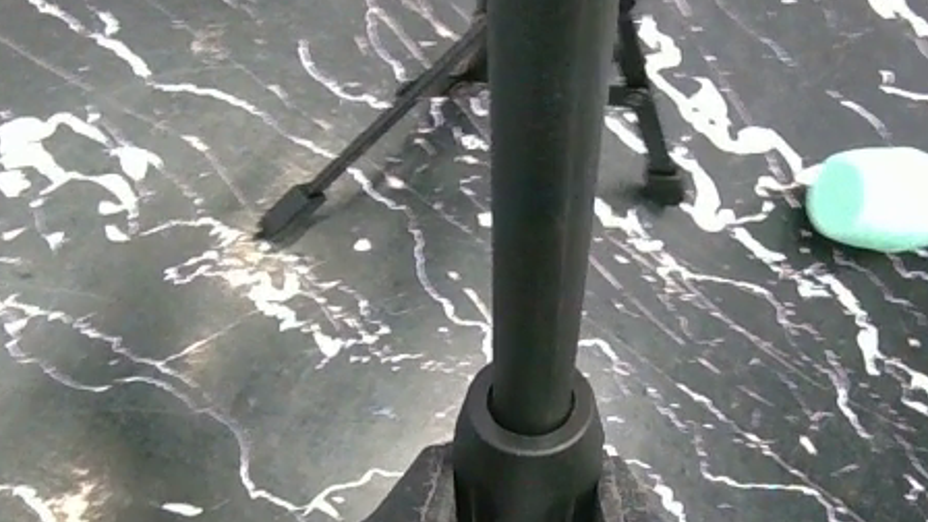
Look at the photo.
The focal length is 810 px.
Input: How far must I translate sideways so my jaws align with the small tripod at (x=297, y=199)?
A) left: 0.07 m
B) right: 0.07 m
Output: A)
Input: Does the TCP fall short of the small tripod at (x=297, y=199) after 0.23 m along its heading?
A) Yes
B) No
Output: B)
